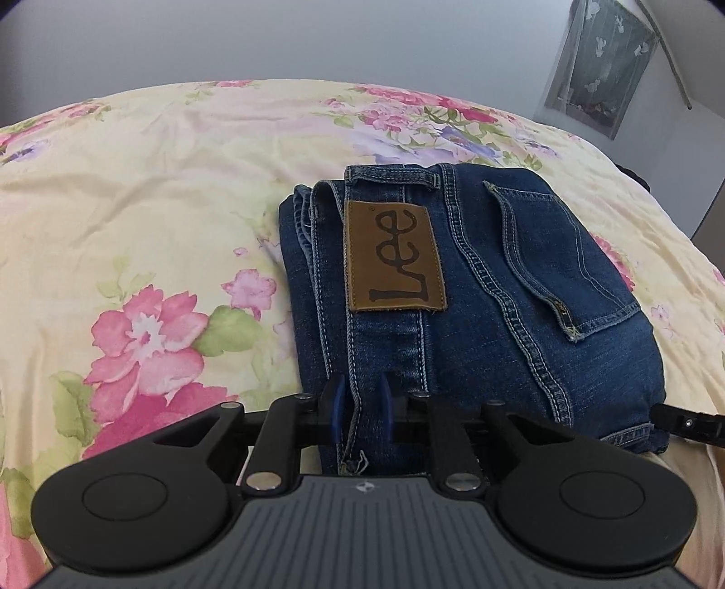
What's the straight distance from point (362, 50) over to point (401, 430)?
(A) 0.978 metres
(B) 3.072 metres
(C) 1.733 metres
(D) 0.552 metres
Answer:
C
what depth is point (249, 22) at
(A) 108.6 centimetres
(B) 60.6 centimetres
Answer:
A
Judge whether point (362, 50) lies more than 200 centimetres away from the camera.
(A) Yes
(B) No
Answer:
B
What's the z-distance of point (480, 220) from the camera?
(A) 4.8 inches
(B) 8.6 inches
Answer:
B
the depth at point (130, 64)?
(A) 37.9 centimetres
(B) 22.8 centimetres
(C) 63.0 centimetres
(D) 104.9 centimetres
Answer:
D
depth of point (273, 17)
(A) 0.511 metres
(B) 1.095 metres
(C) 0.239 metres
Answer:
B
